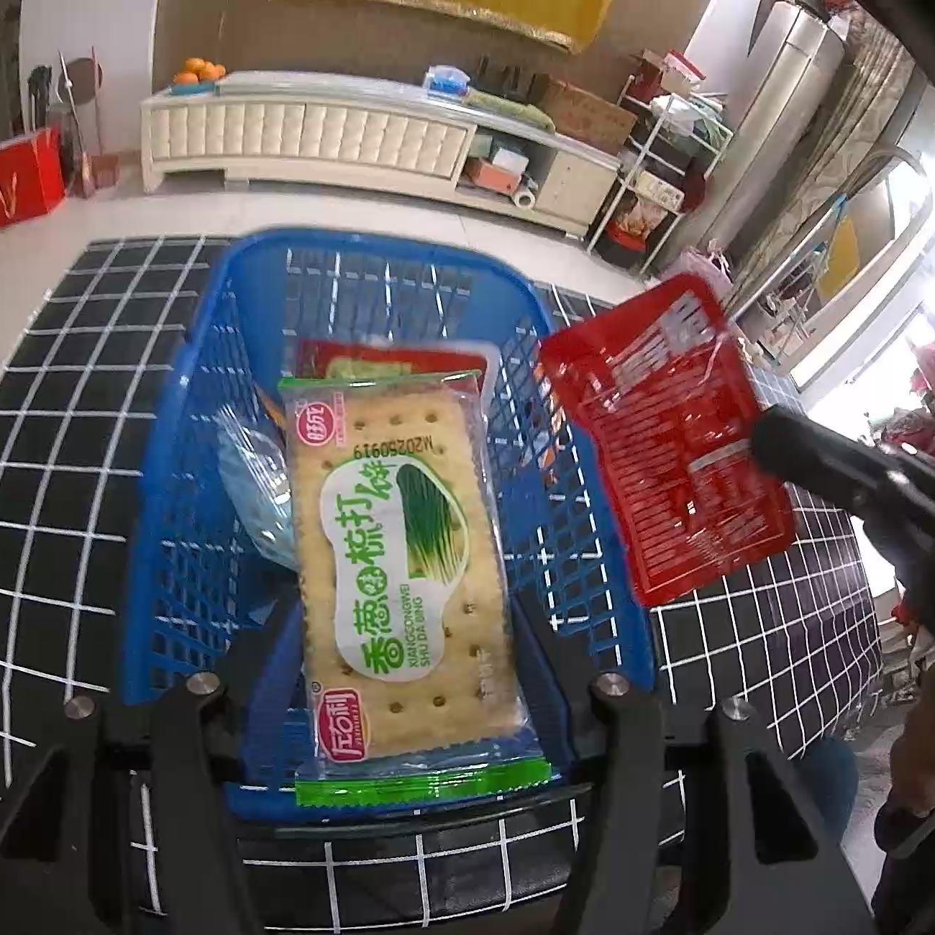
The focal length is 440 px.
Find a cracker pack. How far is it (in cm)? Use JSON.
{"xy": [412, 683], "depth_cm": 9.9}
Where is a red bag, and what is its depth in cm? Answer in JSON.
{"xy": [651, 377], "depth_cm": 12.6}
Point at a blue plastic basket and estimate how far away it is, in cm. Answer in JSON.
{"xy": [356, 283], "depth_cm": 23.4}
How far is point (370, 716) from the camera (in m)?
0.10
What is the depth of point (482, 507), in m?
0.12
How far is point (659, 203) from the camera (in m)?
1.22
